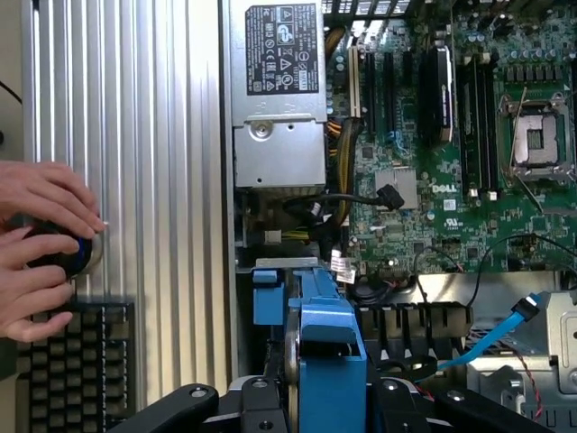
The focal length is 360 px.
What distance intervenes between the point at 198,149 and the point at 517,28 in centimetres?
38.4

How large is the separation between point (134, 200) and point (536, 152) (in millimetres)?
460

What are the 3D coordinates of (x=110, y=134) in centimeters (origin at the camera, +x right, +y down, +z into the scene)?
(-21.4, -10.4, 42.6)

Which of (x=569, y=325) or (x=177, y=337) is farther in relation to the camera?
(x=177, y=337)

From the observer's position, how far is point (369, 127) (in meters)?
0.390

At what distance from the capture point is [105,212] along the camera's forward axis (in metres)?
0.425

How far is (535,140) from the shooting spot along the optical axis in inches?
15.22

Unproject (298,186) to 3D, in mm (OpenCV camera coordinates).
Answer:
(8, -24, 249)

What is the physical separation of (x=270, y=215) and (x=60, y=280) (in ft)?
0.742

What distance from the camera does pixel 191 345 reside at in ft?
1.361

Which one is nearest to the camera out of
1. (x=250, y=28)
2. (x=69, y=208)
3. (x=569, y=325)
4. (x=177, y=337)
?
(x=250, y=28)

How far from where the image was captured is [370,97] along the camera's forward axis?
38.9 cm

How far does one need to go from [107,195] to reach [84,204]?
0.116 feet

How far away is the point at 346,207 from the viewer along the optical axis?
31.7 centimetres

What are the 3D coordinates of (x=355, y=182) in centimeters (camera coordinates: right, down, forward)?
(7.5, -4.2, 39.3)

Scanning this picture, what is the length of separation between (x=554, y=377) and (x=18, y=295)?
1.611 feet

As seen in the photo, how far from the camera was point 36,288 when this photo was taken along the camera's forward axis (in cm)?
34.5

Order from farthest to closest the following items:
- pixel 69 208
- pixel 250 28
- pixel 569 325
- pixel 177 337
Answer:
1. pixel 177 337
2. pixel 69 208
3. pixel 569 325
4. pixel 250 28

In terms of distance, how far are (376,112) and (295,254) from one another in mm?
186

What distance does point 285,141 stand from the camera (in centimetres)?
24.8

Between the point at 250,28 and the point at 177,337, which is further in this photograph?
the point at 177,337

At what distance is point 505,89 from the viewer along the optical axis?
1.276 ft
